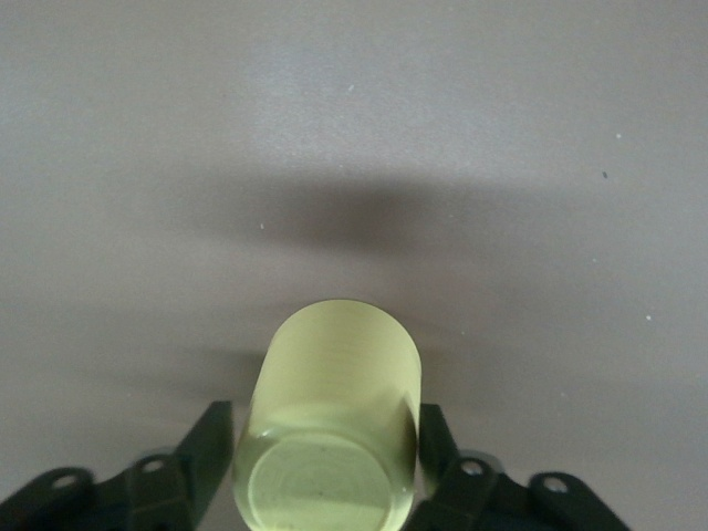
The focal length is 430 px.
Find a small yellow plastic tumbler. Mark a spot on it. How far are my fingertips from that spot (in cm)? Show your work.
Where the fingertips would meet: pixel (328, 423), depth ≈ 16.4 cm
Small yellow plastic tumbler: pixel (325, 456), depth ≈ 12.3 cm
Forward = object depth − fingertip depth = 12.3 − 16.4 = -4.1 cm
Right of the fingertips ≈ 0.2 cm
Down from the fingertips ≈ -0.5 cm
Distance = √(forward² + right² + down²) = √((-4.1)² + 0.2² + (-0.5)²) = 4.1 cm
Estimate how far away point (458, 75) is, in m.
0.179
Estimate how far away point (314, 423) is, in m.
0.123
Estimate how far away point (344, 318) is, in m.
0.180
